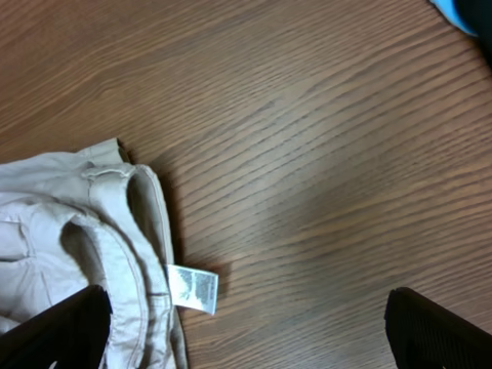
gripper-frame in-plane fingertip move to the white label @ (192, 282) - 0.05 meters left, 0.15 meters down
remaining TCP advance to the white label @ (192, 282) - 0.18 meters
